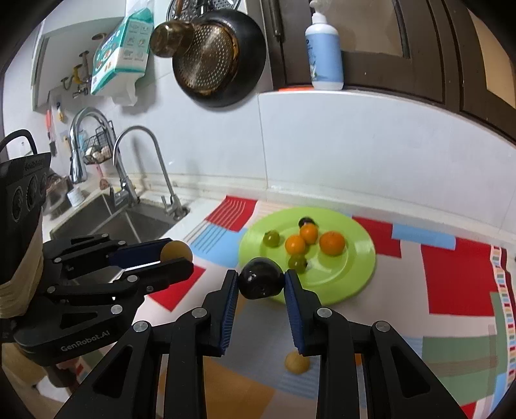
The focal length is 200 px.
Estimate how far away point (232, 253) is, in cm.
34.5
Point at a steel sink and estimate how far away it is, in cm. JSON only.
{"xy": [129, 222], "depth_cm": 52.1}
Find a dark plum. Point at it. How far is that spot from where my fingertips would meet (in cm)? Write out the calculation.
Where the fingertips would meet: pixel (262, 276), depth ≈ 12.9 cm
Dark plum: pixel (261, 283), depth ≈ 11.4 cm
Forward = object depth − fingertip depth = 11.4 − 12.9 = -1.5 cm
Right of the fingertips ≈ -0.1 cm
Down from the fingertips ≈ 0.0 cm
Total distance = √(forward² + right² + down²) = √((-1.5)² + (-0.1)² + 0.0²) = 1.5 cm
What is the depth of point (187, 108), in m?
0.403
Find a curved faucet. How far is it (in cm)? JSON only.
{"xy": [159, 154], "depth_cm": 39.7}
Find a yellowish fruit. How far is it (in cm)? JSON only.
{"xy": [297, 363], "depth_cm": 16.4}
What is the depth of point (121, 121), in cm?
53.8
